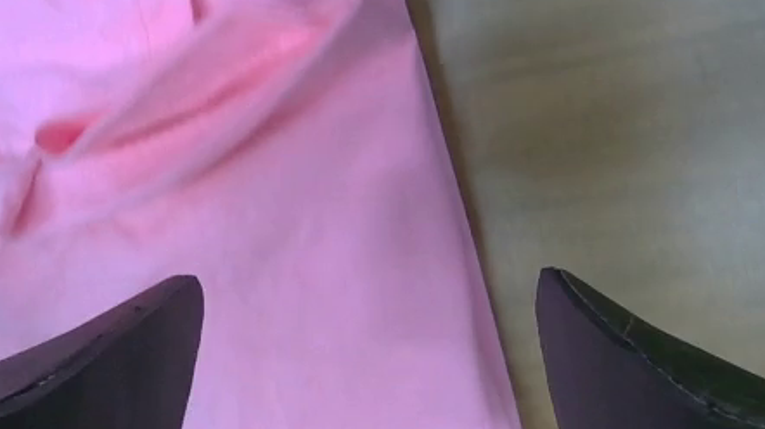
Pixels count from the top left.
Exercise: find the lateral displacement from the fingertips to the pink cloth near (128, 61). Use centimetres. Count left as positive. 7.8
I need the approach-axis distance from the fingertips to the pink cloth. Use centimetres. 9.2
